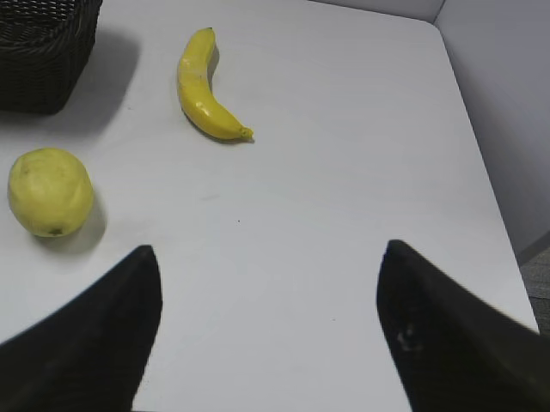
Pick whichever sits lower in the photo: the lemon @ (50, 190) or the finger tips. The finger tips.
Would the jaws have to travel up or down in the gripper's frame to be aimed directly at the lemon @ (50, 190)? Down.
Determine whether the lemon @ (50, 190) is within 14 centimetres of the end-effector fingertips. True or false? False.
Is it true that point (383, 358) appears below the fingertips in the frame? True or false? True.
